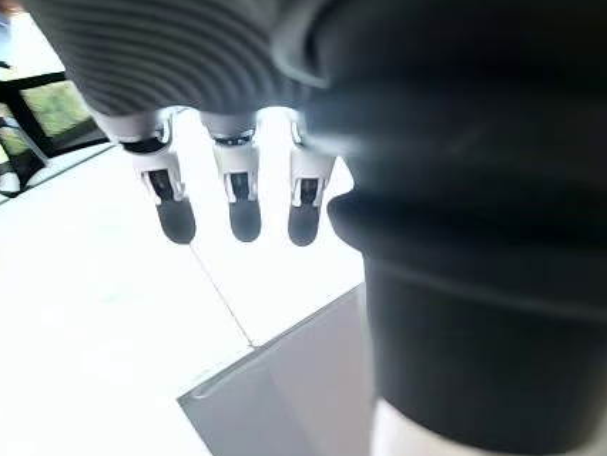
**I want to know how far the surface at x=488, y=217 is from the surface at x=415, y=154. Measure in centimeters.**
Around 1.4 cm.

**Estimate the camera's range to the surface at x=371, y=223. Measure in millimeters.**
Around 73 mm.

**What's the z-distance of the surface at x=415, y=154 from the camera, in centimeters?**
Around 6.7 cm.

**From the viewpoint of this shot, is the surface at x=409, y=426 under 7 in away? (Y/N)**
Y.

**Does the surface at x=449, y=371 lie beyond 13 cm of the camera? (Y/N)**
N.

